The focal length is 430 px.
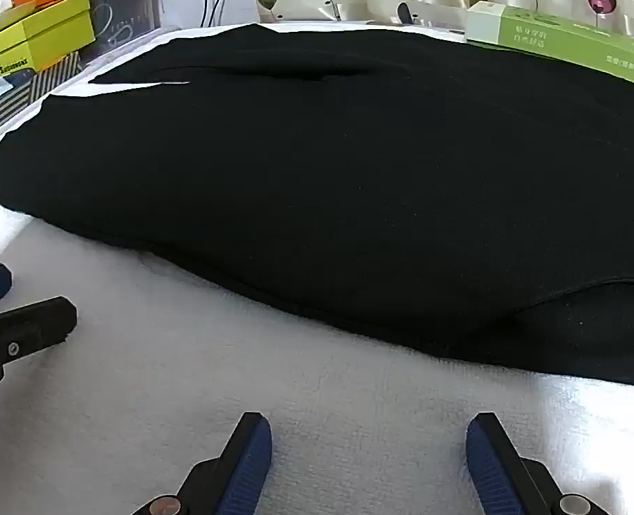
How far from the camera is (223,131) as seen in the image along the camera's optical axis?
25.0 cm

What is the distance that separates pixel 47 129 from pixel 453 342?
15.41 inches

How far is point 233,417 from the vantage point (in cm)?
12.4

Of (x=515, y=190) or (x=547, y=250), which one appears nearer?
(x=547, y=250)

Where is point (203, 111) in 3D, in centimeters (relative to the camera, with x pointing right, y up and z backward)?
(-8.0, 10.3, -28.0)

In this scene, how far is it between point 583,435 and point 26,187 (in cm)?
34.7

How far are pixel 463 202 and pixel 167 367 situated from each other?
13.5cm

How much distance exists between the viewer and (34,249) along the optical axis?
0.670 ft

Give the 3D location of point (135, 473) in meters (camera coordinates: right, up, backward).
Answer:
(-0.059, -0.064, -0.112)

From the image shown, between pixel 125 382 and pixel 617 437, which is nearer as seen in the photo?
pixel 617 437

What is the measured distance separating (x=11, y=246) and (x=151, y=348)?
148 millimetres

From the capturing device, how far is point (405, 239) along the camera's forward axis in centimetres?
16.2

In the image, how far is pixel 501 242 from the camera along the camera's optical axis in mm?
154

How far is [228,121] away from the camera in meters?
0.261

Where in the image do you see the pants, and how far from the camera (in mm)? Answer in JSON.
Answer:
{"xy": [369, 199], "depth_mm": 182}

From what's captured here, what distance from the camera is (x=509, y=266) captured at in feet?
0.474

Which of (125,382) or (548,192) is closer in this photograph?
(125,382)

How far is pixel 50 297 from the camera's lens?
0.572 ft
